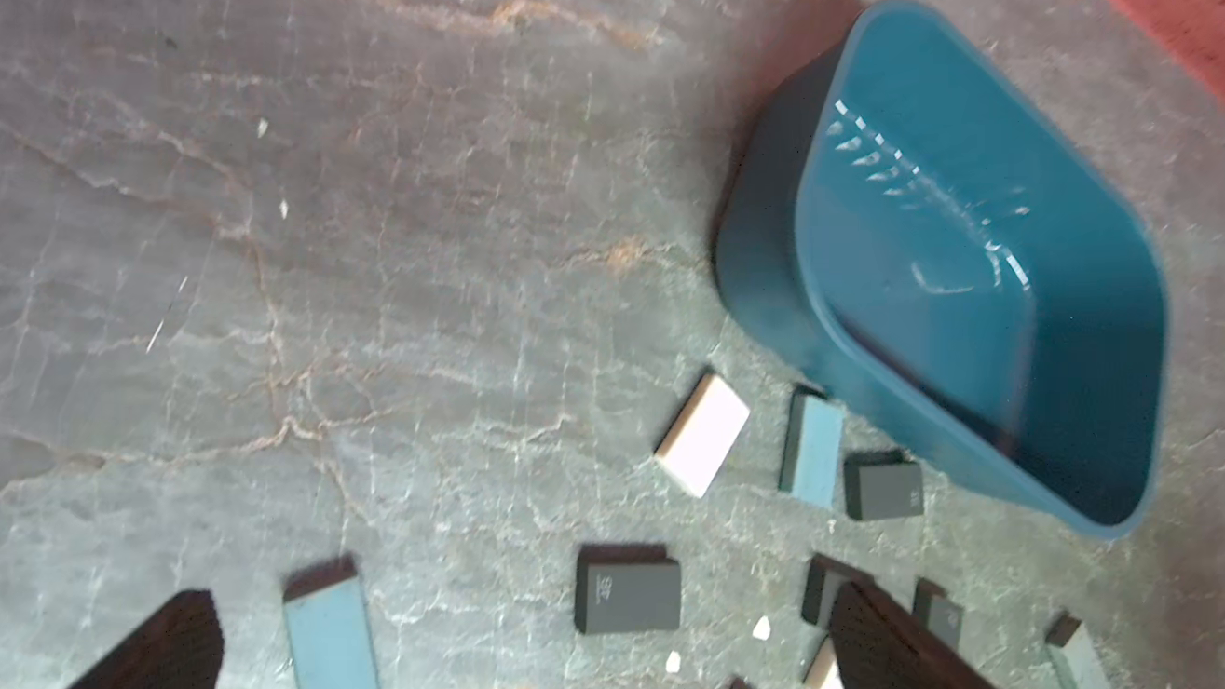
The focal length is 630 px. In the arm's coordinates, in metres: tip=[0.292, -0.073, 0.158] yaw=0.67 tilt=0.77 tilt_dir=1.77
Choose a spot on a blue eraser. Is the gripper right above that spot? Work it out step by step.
Blue eraser: at (330, 658)
Going straight down, the gripper lands at: (362, 490)
Offset right in the picture ≈ -0.010 m
Offset up in the picture ≈ -0.048 m
Picture right, in the arm's axes = (cos(yaw), sin(yaw)) = (cos(0.67), sin(0.67)) = (0.784, 0.621)
Picture up, in the arm's axes = (-sin(yaw), cos(yaw)) = (-0.621, 0.784)
Move = offset right * picture right + offset up * picture up = -0.010 * (0.784, 0.621) + (-0.048) * (-0.621, 0.784) = (0.022, -0.044) m
New position = tip + move = (0.292, -0.073) + (0.022, -0.044) = (0.314, -0.117) m
Distance to move = sqrt(0.022^2 + (-0.044)^2) = 0.049 m
Lined up (within 0.02 m)? 0.049 >= 0.02, so no
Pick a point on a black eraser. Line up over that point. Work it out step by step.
Black eraser: at (628, 591)
Going straight down, the gripper lands at: (362, 490)
Offset right in the picture ≈ 0.104 m
Offset up in the picture ≈ -0.040 m
Picture right, in the arm's axes = (cos(yaw), sin(yaw)) = (cos(0.67), sin(0.67)) = (0.784, 0.621)
Picture up, in the arm's axes = (-sin(yaw), cos(yaw)) = (-0.621, 0.784)
Move = offset right * picture right + offset up * picture up = 0.104 * (0.784, 0.621) + (-0.040) * (-0.621, 0.784) = (0.106, 0.033) m
New position = tip + move = (0.292, -0.073) + (0.106, 0.033) = (0.398, -0.040) m
Distance to move = sqrt(0.106^2 + 0.033^2) = 0.111 m
Lined up before the move (within 0.02 m)? 0.111 >= 0.02, so no
